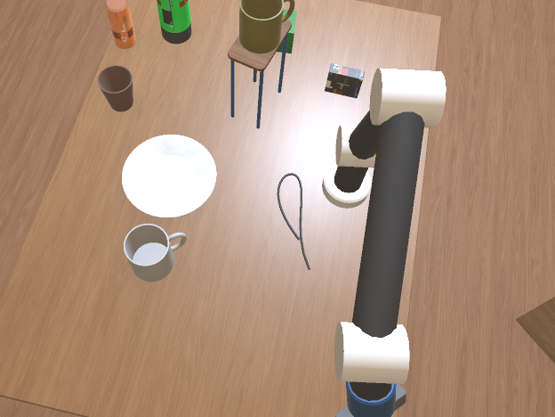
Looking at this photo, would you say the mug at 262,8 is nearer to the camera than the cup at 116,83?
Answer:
Yep
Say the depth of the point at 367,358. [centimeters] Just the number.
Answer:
77
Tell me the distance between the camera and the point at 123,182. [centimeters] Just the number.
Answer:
126
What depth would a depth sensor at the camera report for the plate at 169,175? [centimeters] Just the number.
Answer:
129
